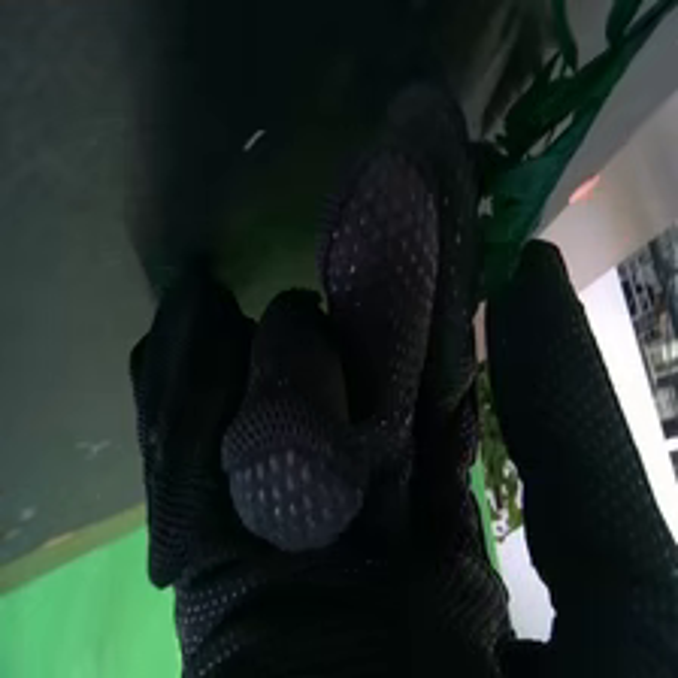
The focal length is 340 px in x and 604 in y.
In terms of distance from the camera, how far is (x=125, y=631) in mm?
1041

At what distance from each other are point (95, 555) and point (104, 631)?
131 millimetres

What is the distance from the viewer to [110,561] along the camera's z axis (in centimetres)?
106.1

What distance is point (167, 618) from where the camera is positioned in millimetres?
1078

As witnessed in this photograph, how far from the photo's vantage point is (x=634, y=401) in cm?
215.1

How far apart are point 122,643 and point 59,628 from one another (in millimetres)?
178

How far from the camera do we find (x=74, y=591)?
103.0 cm

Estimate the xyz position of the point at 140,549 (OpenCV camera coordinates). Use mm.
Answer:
(-647, 384, 1089)

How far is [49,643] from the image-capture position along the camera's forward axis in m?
0.999

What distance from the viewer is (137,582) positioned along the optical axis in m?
1.071

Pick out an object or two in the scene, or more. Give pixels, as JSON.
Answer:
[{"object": "leafy green stem", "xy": [522, 189]}]

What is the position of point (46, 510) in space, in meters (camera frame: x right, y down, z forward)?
(-0.181, 0.060, 0.208)

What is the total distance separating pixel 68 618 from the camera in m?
1.016
